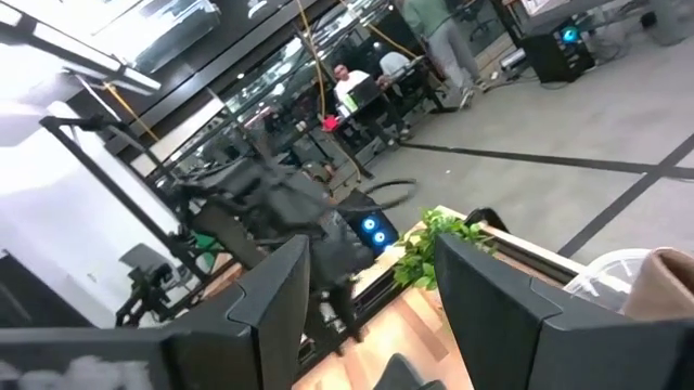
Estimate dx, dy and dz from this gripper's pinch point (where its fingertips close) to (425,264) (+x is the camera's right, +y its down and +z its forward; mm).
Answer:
(111, 89, 428)

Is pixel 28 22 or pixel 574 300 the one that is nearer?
pixel 574 300

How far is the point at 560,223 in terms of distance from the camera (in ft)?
5.97

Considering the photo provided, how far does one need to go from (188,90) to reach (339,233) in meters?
4.92

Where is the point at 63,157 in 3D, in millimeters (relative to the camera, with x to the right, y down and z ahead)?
(-3150, -406, 3909)

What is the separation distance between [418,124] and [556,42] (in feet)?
7.62

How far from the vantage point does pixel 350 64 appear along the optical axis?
4758 mm

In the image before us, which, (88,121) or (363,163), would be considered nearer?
(88,121)

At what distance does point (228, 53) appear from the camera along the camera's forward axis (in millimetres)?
4592

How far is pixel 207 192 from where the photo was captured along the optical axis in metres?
0.46

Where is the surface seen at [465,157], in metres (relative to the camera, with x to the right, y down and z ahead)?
(1.096, -0.331, 3.222)

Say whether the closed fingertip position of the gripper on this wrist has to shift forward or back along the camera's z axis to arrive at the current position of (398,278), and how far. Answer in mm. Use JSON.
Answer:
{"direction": "forward", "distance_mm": 460}

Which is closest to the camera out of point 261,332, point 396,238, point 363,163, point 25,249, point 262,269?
point 261,332

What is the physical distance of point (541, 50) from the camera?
319.5 cm

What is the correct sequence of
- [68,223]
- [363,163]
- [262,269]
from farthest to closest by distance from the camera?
[363,163], [68,223], [262,269]

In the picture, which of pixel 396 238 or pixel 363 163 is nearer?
pixel 396 238

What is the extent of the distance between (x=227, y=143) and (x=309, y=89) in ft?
4.34

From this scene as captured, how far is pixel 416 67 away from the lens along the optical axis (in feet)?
15.70

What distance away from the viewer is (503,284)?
0.07 metres

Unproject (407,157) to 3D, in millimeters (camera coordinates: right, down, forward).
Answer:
(743, -438, 4271)

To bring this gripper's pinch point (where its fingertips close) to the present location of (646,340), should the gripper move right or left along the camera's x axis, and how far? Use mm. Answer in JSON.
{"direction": "right", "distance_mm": 26}

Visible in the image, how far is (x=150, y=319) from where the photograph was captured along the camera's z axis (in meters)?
1.72

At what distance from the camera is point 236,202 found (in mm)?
433

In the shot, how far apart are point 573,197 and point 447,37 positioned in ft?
10.94

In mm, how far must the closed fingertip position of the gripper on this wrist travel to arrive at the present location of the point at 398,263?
489

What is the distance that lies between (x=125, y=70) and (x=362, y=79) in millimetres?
2518

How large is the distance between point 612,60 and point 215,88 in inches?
172.00
